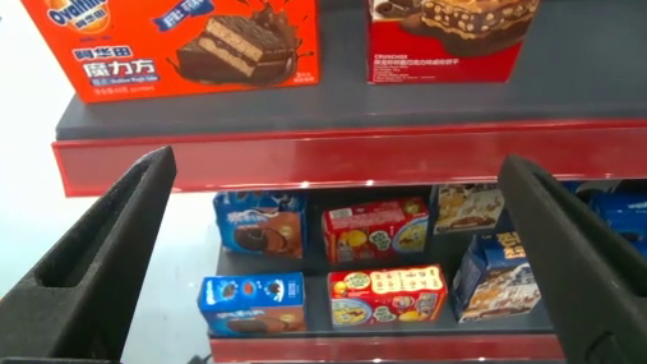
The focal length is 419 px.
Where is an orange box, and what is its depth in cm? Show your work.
Position in the image: (162, 24)
Edges: (39, 28), (316, 28)
Span in the image = 316 − 39 = 277 px
Actual span ≈ 16.4 cm
Depth = focal length × actual span ÷ span in the image = 419 × 16.4 ÷ 277 = 24.8 cm
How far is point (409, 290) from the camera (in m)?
0.50
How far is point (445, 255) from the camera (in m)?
0.61
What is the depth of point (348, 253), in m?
0.60
